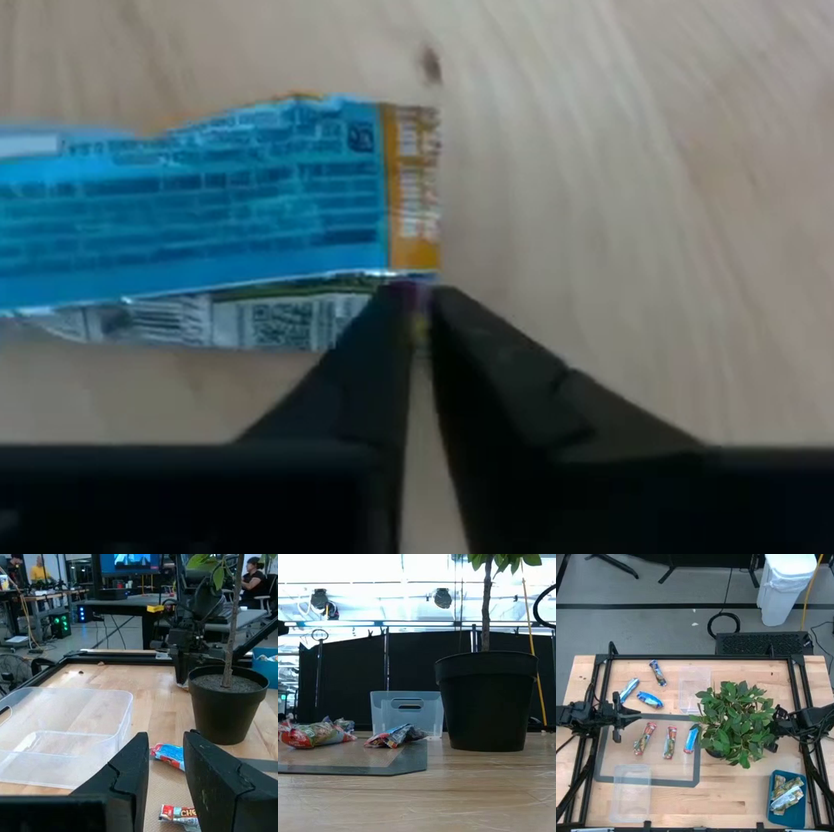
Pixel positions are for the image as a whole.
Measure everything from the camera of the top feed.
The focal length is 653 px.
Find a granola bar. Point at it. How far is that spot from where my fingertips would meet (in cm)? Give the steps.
Where the fingertips would meet: pixel (418, 310), depth ~ 10.9 cm
Granola bar: pixel (71, 227), depth ~ 9.8 cm
Forward = object depth - fingertip depth = 9.8 - 10.9 = -1.1 cm
Right of the fingertips ~ -5.4 cm
Down from the fingertips ~ -1.4 cm
Distance = sqrt(forward**2 + right**2 + down**2) = sqrt((-1.1)**2 + (-5.4)**2 + (-1.4)**2) = 5.7 cm
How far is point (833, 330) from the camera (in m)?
0.109
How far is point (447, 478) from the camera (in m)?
0.107
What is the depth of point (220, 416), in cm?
10.8
